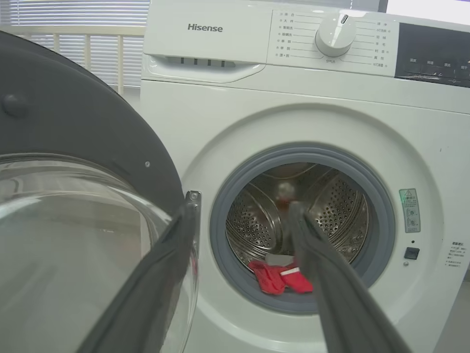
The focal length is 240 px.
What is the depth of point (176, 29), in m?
0.373
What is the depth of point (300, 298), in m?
0.481
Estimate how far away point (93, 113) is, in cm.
23.1
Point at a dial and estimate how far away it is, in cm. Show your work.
Pixel: (335, 34)
Opposite edges: (319, 25), (351, 43)
Size in pixels = sqrt((351 - 319)^2 + (43 - 25)^2) = 37 px
Real size ≈ 5.4 cm
Depth = focal length * real size / size in pixels = 240 * 5.4 / 37 = 35.0 cm
